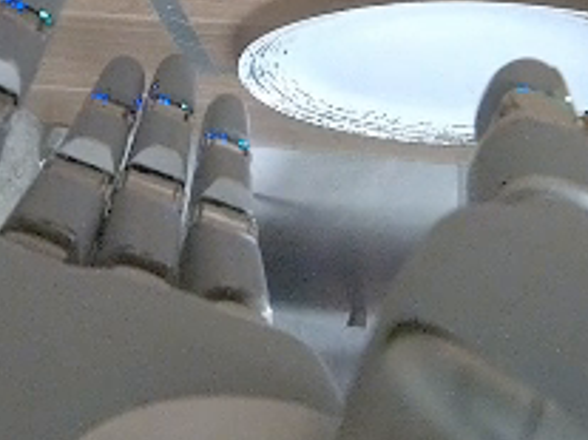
What's the distance from my viewpoint to pixel (100,26)? Answer in a sentence.
The z-distance from the camera to pixel (100,26) is 39.5 cm.
Identify the one closer to the camera: pixel (370,154) or pixel (390,106). Answer in a sentence.
Of pixel (370,154) and pixel (390,106), the shallower in depth is pixel (390,106).
What's farther from the viewpoint: pixel (353,265) or pixel (413,63)? Answer in a sentence.
Between pixel (413,63) and pixel (353,265), the one that lies farther from the camera is pixel (353,265).
At what distance from the camera does pixel (350,143) appear? Answer in a sentence.
The distance between the camera and pixel (350,143) comes out to 65.5 cm.
what is distance of pixel (367,288) to the camera
Answer in a sentence.
In camera coordinates, pixel (367,288) has a depth of 71.2 cm.
What is the true 3D distance from pixel (367,288) to pixel (370,154)? Answer in a sentence.
The segment joining pixel (367,288) and pixel (370,154) has a length of 13.4 cm.
